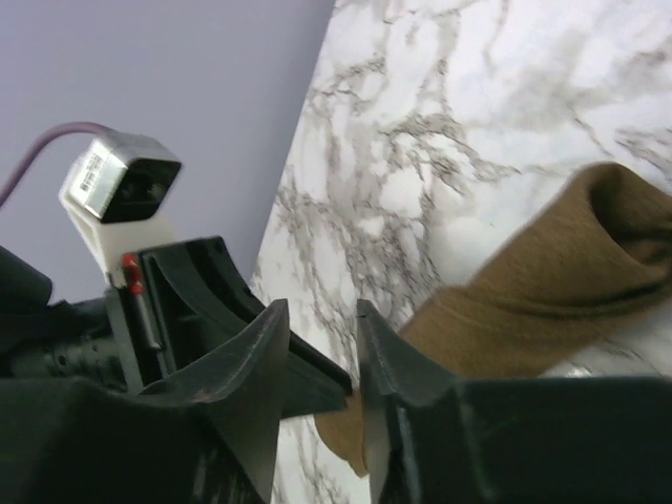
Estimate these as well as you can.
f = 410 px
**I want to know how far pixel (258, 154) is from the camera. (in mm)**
575 millimeters

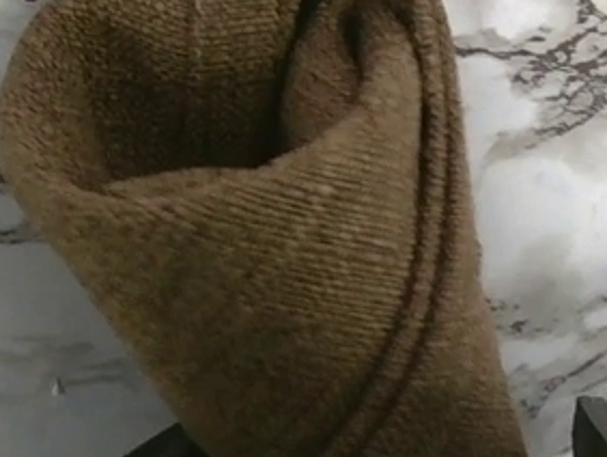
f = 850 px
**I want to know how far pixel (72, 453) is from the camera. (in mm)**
141 millimeters

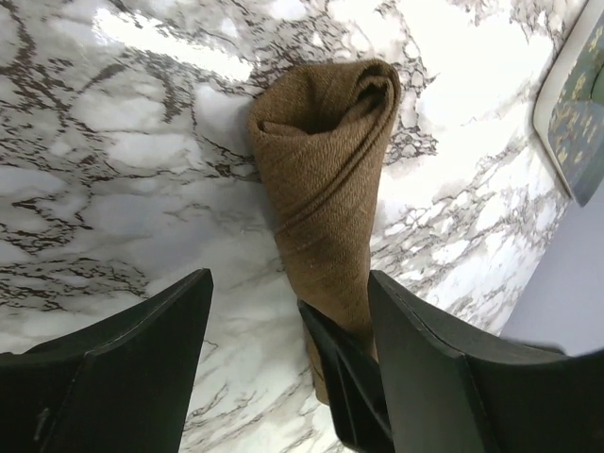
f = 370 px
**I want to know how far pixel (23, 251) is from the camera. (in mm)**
116 millimeters

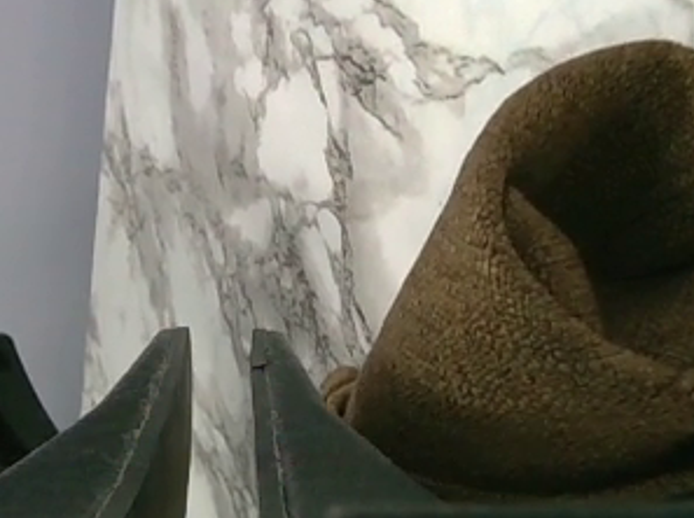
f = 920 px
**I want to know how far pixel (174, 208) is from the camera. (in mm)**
398 millimeters

